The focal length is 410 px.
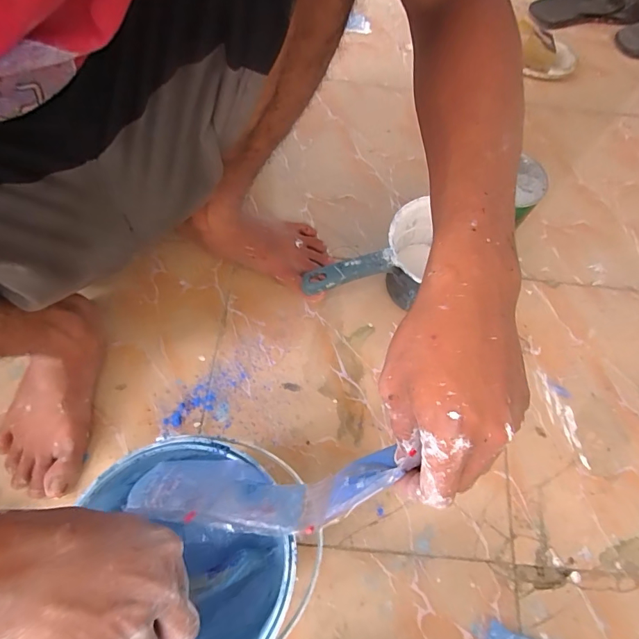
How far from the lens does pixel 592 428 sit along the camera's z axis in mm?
553

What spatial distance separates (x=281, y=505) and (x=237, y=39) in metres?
0.34

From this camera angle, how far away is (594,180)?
2.509 ft

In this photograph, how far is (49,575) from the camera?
9.03 inches

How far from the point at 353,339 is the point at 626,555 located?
43.1 cm

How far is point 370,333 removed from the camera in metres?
0.60

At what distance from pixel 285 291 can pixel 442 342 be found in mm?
415

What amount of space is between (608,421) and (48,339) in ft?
2.33

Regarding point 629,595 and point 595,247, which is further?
point 595,247

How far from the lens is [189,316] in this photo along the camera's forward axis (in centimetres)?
60.2

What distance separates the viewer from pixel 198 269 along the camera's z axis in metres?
0.63

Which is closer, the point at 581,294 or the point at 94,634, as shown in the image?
the point at 94,634

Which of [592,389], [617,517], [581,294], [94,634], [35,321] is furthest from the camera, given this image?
[581,294]

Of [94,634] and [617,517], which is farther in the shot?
[617,517]

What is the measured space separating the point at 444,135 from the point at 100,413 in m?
0.51

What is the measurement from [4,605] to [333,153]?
0.71m

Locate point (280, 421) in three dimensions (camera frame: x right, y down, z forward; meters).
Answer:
(-0.050, 0.135, 0.541)

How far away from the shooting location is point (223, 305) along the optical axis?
0.61 metres

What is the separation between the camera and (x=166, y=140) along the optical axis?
38.5 centimetres

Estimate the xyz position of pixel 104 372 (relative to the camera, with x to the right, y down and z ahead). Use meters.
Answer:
(-0.286, 0.072, 0.555)

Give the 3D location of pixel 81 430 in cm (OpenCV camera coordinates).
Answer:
(-29.0, 13.7, 50.6)

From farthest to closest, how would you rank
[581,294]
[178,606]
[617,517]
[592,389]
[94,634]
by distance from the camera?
[581,294] → [592,389] → [617,517] → [178,606] → [94,634]

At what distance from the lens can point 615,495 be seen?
20.33 inches
